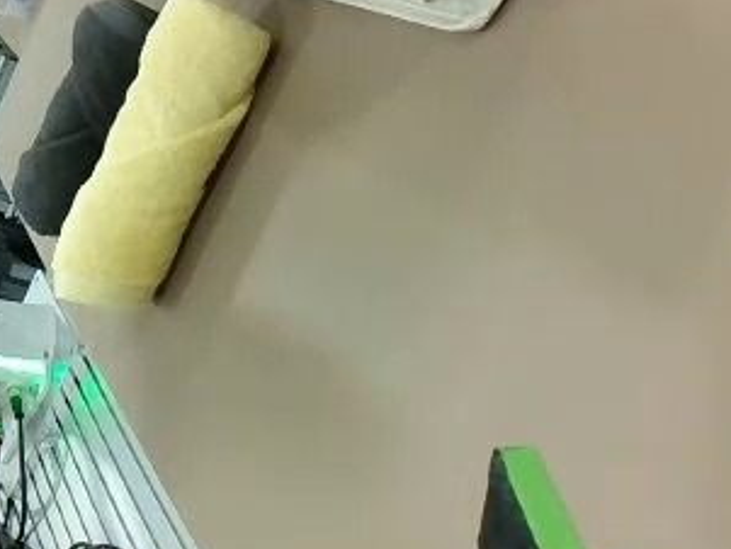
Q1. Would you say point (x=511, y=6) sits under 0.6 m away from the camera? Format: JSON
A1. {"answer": true}

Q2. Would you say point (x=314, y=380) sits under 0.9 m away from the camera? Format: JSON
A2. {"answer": true}

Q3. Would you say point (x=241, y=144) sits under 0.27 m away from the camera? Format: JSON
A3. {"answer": false}

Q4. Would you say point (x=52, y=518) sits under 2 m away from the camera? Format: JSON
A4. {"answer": true}

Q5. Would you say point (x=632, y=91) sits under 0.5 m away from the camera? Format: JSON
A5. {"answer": true}

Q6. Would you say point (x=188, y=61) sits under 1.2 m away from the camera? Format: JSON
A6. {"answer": true}

